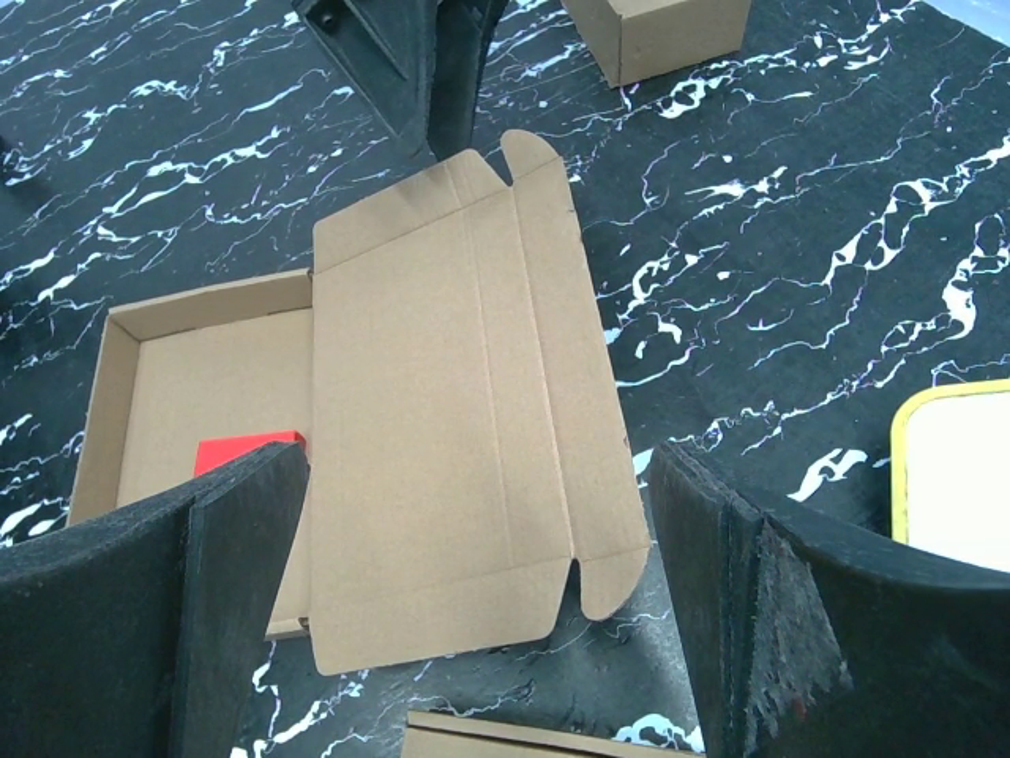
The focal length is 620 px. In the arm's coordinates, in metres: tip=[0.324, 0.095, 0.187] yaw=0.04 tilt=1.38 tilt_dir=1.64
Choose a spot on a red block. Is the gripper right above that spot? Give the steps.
Red block: pixel (212, 450)
Going straight down, the gripper lands at: (523, 556)
Error right in the picture ≈ -0.179 m
Error up in the picture ≈ 0.077 m
Picture right, in the arm's axes = (cos(yaw), sin(yaw)) = (cos(0.04), sin(0.04)) = (0.999, 0.040)
Picture up, in the arm's axes = (-sin(yaw), cos(yaw)) = (-0.040, 0.999)
Move = error right × picture right + error up × picture up = -0.179 × (0.999, 0.040) + 0.077 × (-0.040, 0.999) = (-0.182, 0.070) m
Target = tip + move = (0.324, 0.095) + (-0.182, 0.070) = (0.142, 0.165) m
Length of the move = √((-0.182)² + 0.070²) = 0.195 m
Lined up (within 0.02 m)? 0.195 ≥ 0.02, so no
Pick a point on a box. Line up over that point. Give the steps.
Box: pixel (436, 363)
Going straight down, the gripper lands at: (523, 556)
Error right in the picture ≈ -0.040 m
Error up in the picture ≈ 0.095 m
Picture right, in the arm's axes = (cos(yaw), sin(yaw)) = (cos(0.04), sin(0.04)) = (0.999, 0.040)
Picture up, in the arm's axes = (-sin(yaw), cos(yaw)) = (-0.040, 0.999)
Move = error right × picture right + error up × picture up = -0.040 × (0.999, 0.040) + 0.095 × (-0.040, 0.999) = (-0.044, 0.093) m
Target = tip + move = (0.324, 0.095) + (-0.044, 0.093) = (0.280, 0.188) m
Length of the move = √((-0.044)² + 0.093²) = 0.103 m
Lined up before the move (within 0.02 m)? 0.103 ≥ 0.02, so no
